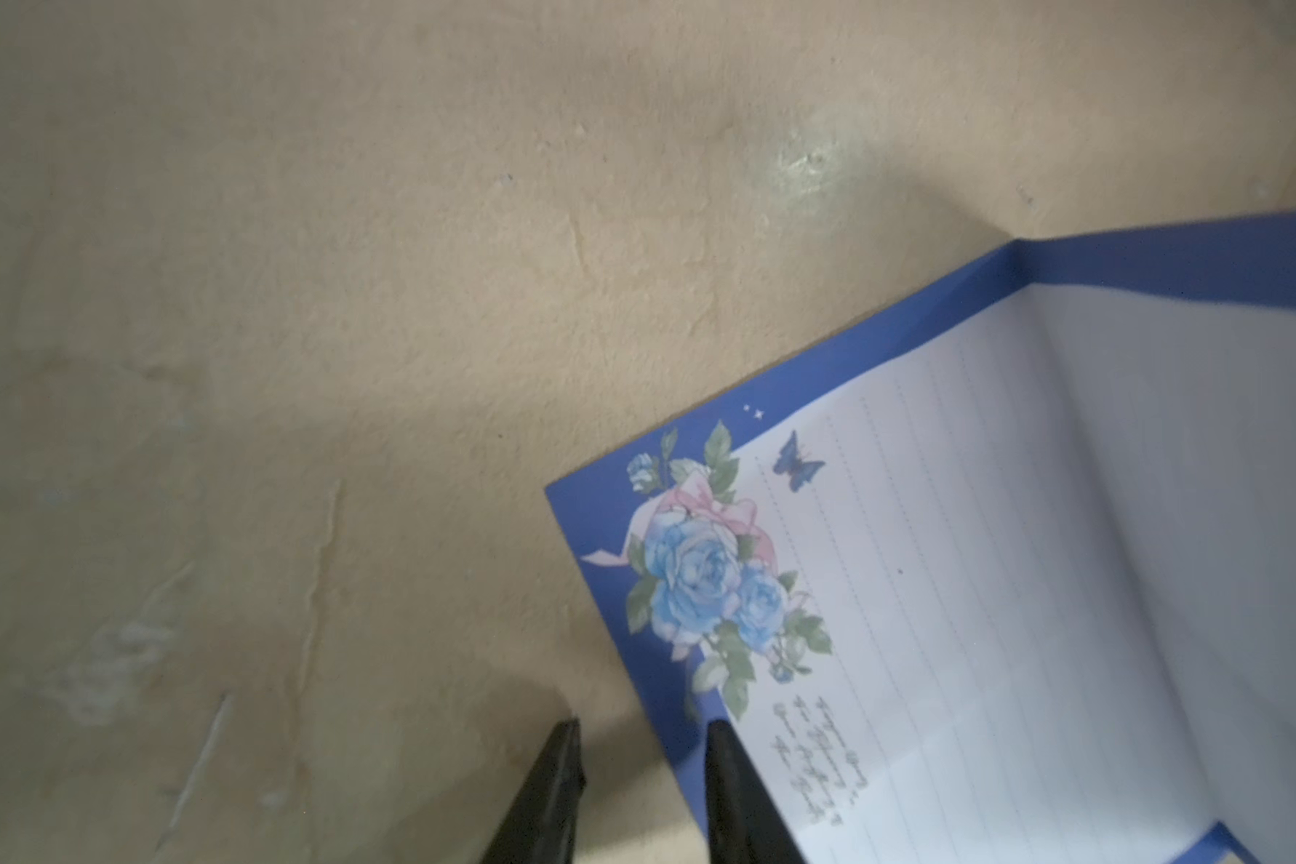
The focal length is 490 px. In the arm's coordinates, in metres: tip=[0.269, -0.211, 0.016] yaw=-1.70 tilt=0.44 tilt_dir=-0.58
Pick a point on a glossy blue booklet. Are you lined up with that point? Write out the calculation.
Glossy blue booklet: pixel (995, 553)
Spot straight below the gripper: (633, 682)
Offset right in the picture: about 0.089 m
Offset up in the picture: about 0.019 m
Picture right, in the arm's axes = (cos(yaw), sin(yaw)) = (cos(-1.70), sin(-1.70)) = (-0.129, -0.992)
Picture up, in the arm's axes = (-sin(yaw), cos(yaw)) = (0.992, -0.129)
Move = offset right * picture right + offset up * picture up = 0.089 * (-0.129, -0.992) + 0.019 * (0.992, -0.129) = (0.007, -0.091) m
Target = tip + move = (0.269, -0.211) + (0.007, -0.091) = (0.276, -0.302) m
Distance to move = sqrt(0.007^2 + (-0.091)^2) = 0.091 m
Lined up (within 0.02 m)? 0.091 >= 0.02, so no
